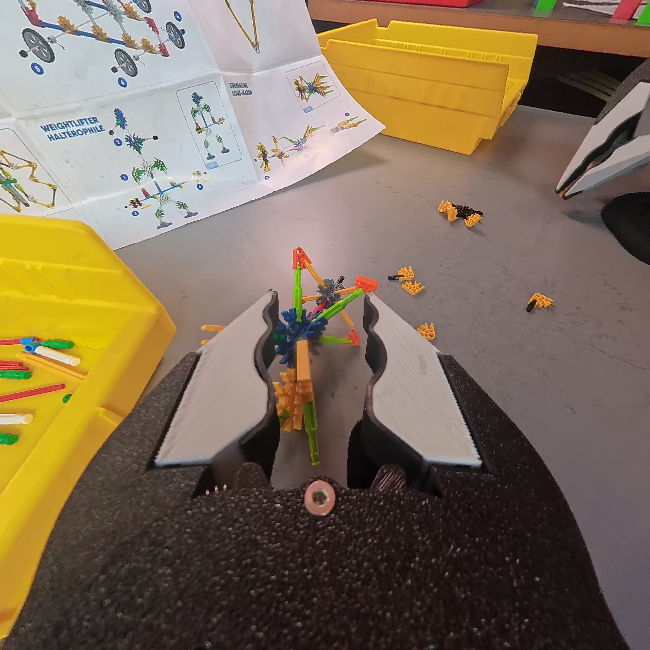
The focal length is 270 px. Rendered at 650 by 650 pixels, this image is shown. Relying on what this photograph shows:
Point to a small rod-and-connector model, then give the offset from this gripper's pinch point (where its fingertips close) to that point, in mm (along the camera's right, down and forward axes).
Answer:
(302, 330), offset (-14, 18, 14)

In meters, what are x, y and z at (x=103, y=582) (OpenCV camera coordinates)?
(-0.034, 0.040, 0.042)

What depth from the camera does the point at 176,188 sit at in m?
0.317

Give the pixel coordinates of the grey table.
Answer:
(492, 387)

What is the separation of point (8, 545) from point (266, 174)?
37.9cm

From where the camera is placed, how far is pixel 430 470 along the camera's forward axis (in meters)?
0.062

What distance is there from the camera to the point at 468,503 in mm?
55

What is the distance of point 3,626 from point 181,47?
41.8cm

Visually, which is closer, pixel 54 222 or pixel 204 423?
pixel 204 423

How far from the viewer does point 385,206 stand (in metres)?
0.324

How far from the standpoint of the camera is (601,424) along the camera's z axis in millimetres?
175

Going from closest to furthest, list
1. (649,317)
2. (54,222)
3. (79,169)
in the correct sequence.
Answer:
1. (54,222)
2. (649,317)
3. (79,169)

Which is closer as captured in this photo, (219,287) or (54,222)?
(54,222)

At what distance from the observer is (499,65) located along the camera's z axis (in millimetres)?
312

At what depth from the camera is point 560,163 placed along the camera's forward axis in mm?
390

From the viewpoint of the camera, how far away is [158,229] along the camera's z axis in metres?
0.293

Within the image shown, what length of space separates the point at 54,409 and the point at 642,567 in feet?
1.106

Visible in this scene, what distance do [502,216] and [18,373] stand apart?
0.455 metres

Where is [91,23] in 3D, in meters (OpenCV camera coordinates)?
(-0.191, -0.247, 0.223)

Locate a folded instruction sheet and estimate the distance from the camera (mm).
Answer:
[158, 105], 273 mm

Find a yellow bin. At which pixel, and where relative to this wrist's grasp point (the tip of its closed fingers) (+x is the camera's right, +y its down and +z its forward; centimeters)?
(52, 281), offset (-15.4, -1.0, 0.2)
